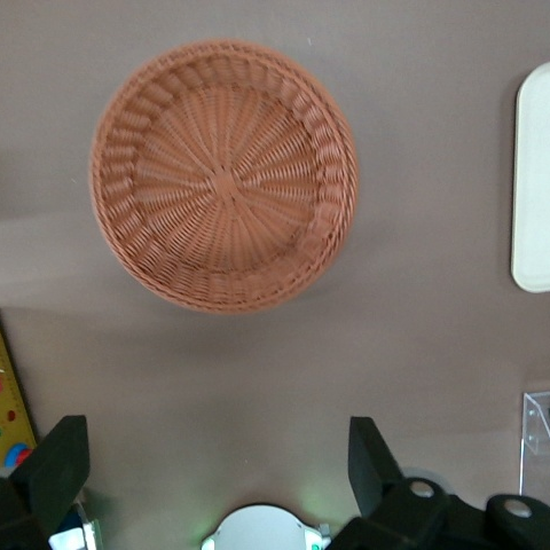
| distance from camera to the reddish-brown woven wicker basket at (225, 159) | 52 centimetres |
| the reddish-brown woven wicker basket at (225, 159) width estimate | 29 centimetres |
